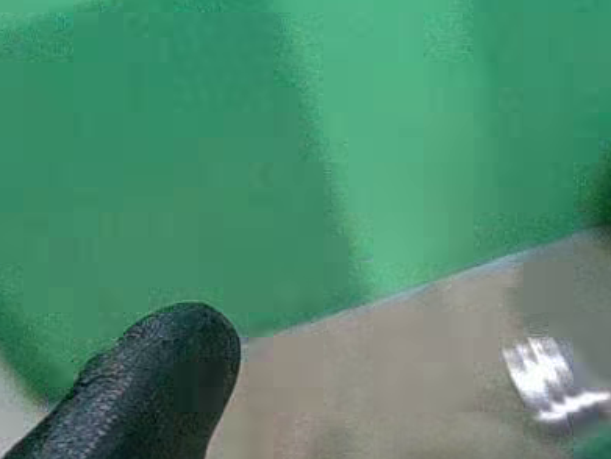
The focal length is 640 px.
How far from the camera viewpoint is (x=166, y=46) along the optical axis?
283 millimetres

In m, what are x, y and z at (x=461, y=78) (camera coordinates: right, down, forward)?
(0.075, -0.072, 0.301)

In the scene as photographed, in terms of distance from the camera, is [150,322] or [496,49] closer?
[150,322]

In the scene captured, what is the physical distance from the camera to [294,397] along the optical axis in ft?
0.974

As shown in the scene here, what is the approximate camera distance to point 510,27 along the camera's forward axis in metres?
0.294

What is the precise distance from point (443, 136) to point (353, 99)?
0.049 metres

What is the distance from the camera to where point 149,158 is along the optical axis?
0.988 ft

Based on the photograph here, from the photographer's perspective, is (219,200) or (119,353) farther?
(219,200)

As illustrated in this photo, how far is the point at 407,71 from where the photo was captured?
0.976ft

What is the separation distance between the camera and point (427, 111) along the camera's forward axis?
306 millimetres

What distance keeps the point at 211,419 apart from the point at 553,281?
0.260 metres

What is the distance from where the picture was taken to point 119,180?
304mm

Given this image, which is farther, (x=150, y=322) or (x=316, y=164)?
(x=316, y=164)

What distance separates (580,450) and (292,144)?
0.184 meters

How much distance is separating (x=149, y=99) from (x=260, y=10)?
0.203 feet

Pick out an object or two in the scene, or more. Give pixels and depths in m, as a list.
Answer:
- fork (553, 378): 0.250 m

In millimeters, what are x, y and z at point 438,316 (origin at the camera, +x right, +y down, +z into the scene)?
(68, 45, 316)

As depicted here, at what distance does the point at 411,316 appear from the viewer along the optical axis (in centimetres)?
32.3
